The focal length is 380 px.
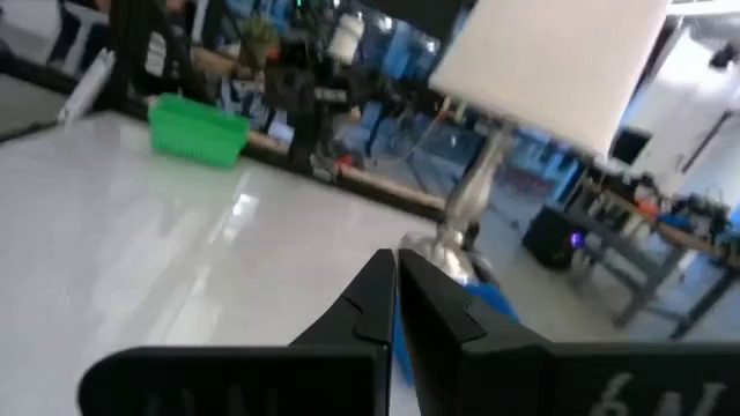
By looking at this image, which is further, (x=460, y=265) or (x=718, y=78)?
(x=718, y=78)

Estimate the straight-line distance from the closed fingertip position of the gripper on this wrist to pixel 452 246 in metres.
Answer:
0.499

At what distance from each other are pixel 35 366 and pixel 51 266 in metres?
0.114

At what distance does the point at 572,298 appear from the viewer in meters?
3.337

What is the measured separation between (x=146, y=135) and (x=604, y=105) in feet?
2.471

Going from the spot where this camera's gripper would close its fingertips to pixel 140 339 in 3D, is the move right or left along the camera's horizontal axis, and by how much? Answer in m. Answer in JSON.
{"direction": "left", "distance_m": 0.208}

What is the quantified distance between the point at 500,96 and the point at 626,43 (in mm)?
157

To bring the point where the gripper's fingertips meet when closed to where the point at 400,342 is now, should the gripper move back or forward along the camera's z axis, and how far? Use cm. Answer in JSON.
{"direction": "forward", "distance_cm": 28.3}

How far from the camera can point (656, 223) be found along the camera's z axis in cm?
303.4

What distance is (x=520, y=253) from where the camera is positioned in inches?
154.57

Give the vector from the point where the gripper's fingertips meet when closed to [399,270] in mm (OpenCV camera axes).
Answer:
(-3, -3, -16)

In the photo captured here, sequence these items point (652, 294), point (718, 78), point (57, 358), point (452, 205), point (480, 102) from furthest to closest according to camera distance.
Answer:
point (718, 78)
point (652, 294)
point (452, 205)
point (480, 102)
point (57, 358)

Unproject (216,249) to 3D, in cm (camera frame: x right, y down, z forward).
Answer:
(-19.4, 5.1, 48.0)

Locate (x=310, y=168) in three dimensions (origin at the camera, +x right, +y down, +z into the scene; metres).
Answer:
(-0.126, -0.087, 0.812)

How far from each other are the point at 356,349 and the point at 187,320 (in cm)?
38.1

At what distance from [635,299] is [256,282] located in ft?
11.363

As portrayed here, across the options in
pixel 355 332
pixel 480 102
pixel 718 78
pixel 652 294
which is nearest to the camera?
pixel 355 332

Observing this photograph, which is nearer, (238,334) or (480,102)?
(238,334)

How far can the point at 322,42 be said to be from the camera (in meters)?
0.637

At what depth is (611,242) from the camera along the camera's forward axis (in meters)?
3.349

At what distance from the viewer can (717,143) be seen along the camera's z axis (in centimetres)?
335.7

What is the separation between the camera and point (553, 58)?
0.426 metres

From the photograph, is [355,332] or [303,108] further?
[303,108]

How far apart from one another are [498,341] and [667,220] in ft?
12.663

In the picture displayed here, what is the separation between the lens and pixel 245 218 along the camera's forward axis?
1.905 feet

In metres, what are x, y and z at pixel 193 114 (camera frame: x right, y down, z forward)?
(-0.330, -0.176, 0.709)

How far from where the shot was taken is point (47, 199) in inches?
16.89
